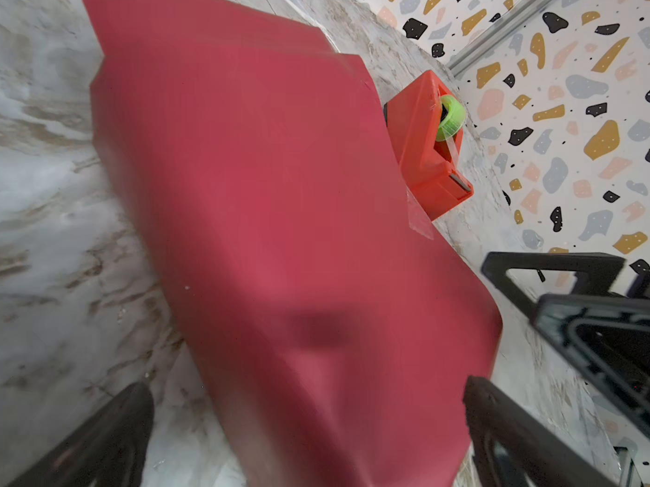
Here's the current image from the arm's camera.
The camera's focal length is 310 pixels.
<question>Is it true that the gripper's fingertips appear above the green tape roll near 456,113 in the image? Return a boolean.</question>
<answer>False.</answer>
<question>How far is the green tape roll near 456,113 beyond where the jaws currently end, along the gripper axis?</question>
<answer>26.7 centimetres from the fingertips.</answer>
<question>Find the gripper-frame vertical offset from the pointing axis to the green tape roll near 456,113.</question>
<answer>Just 3.9 centimetres up.</answer>
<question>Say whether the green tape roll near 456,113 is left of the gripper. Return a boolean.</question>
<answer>false</answer>
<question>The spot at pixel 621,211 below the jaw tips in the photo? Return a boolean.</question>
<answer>False.</answer>
